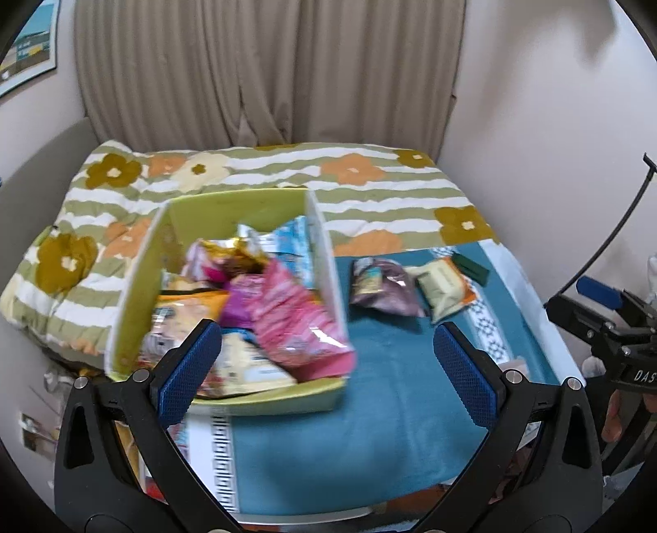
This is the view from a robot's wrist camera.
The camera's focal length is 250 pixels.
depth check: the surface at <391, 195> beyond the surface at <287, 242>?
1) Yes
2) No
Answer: 1)
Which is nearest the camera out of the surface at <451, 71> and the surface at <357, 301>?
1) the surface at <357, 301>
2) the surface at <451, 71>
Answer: 1)
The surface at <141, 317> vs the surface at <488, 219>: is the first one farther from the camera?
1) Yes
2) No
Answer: 2)
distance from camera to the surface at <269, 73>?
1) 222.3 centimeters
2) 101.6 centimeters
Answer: 2)
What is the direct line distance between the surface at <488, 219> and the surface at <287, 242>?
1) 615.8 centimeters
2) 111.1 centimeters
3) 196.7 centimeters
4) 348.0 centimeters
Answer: 2)
